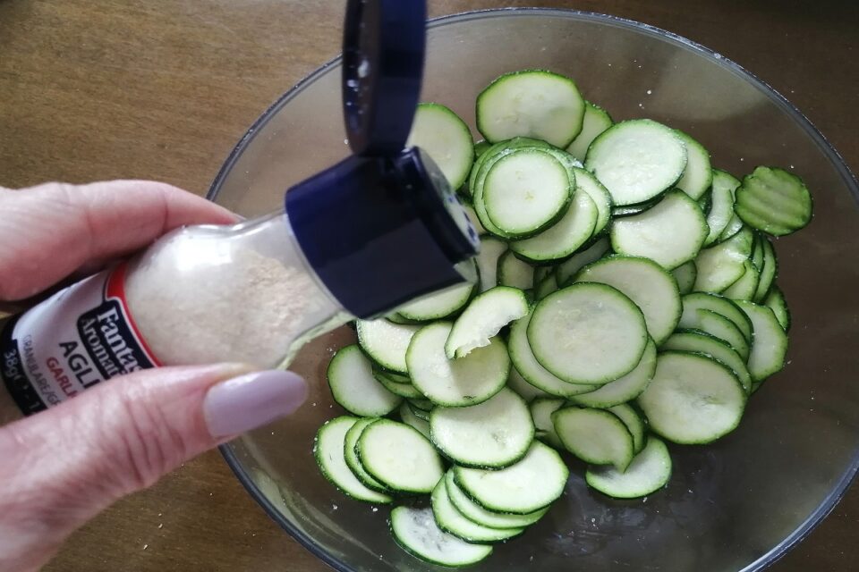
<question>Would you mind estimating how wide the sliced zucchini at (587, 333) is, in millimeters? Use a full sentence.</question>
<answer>The sliced zucchini at (587, 333) is approximately 34 millimeters in width.</answer>
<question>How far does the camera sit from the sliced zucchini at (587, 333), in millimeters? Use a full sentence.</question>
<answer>The sliced zucchini at (587, 333) has a depth from the camera of 293 millimeters.</answer>
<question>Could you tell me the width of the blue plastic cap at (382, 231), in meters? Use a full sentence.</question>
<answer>The span of the blue plastic cap at (382, 231) from edge to edge is 0.038 meters.</answer>
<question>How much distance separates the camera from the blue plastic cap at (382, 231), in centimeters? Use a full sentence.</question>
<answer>Seen from the camera, the blue plastic cap at (382, 231) lies at a depth of 20.5 centimeters.</answer>
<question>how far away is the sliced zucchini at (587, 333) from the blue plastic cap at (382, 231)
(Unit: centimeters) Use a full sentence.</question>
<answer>A straight line from the blue plastic cap at (382, 231) to the sliced zucchini at (587, 333) would be 10.7 centimeters long.</answer>
